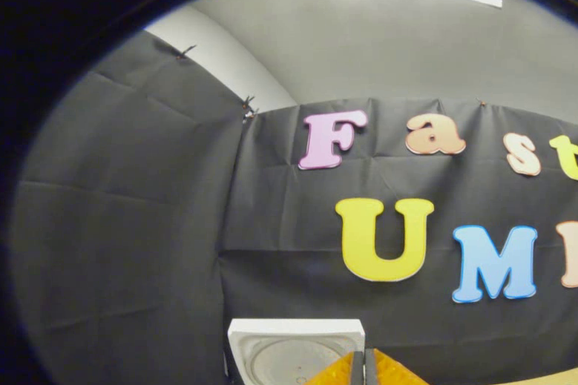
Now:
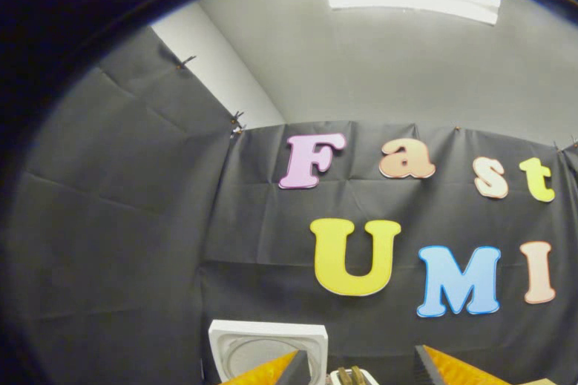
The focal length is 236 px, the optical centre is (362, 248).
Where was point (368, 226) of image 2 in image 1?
[398, 205]
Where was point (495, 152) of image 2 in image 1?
[524, 128]
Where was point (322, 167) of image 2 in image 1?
[344, 145]
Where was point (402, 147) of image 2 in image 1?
[428, 123]
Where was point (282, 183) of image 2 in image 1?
[302, 164]
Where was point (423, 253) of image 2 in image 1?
[458, 233]
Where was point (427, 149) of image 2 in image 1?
[455, 124]
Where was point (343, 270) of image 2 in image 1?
[373, 254]
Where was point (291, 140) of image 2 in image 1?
[308, 120]
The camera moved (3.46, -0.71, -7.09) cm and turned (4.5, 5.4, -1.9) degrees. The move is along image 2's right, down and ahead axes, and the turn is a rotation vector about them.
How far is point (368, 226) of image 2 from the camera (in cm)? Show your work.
Same point in image 1: (398, 205)
Lens distortion: too large to triangulate
Depth ≈ 95.7 cm
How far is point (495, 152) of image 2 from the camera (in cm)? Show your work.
Same point in image 1: (524, 128)
Lens distortion: too large to triangulate
Depth ≈ 102.4 cm
